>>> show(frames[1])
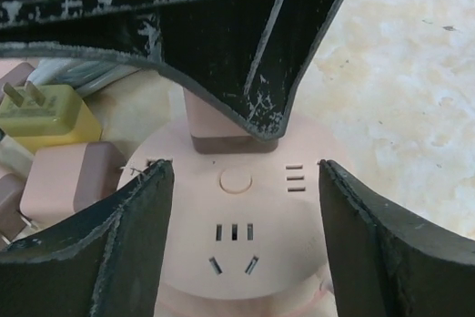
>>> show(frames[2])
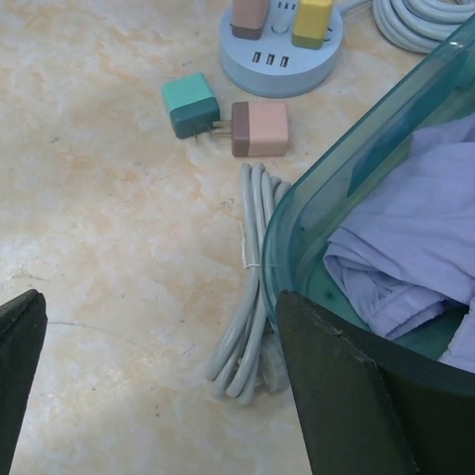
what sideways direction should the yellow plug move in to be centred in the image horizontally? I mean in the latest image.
left

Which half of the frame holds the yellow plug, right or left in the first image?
left

